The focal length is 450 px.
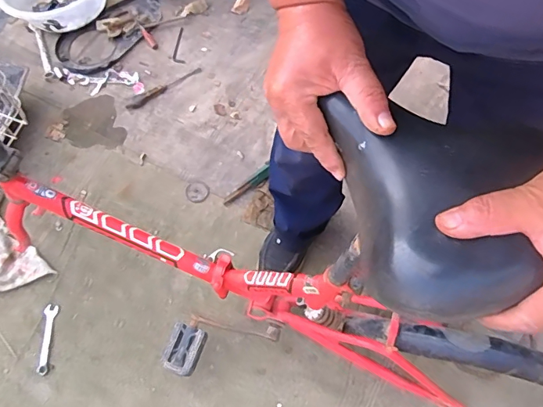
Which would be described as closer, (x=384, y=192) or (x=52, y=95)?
(x=384, y=192)

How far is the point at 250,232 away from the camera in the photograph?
1.094 m

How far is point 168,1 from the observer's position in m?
1.441

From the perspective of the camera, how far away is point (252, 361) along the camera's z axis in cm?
95.8

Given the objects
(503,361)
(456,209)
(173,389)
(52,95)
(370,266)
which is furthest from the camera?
(52,95)

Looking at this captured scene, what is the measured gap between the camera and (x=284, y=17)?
0.356 meters

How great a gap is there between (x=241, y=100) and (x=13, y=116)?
65.3 cm

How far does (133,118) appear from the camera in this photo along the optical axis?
1.235 metres

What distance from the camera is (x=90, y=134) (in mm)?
1208

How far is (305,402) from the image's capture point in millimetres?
930

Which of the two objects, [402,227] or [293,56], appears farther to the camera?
[293,56]

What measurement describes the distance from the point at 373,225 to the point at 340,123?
0.280 ft

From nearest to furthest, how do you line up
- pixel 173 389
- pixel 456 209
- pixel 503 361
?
pixel 456 209 < pixel 503 361 < pixel 173 389

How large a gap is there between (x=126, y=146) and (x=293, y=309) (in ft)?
2.105

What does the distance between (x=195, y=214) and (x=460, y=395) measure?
72.2cm

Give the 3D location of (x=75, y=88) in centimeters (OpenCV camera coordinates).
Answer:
(-60.9, -35.8, 139.4)

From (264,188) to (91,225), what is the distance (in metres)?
0.469

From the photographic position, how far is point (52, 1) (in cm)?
139.2

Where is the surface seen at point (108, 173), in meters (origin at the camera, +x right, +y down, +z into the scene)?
(-0.425, -0.078, 1.169)

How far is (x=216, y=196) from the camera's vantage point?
1.143 m

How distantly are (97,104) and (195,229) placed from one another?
0.477 m

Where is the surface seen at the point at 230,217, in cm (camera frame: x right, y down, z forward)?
(-10.2, 3.6, 111.3)

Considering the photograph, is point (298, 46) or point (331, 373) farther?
point (331, 373)
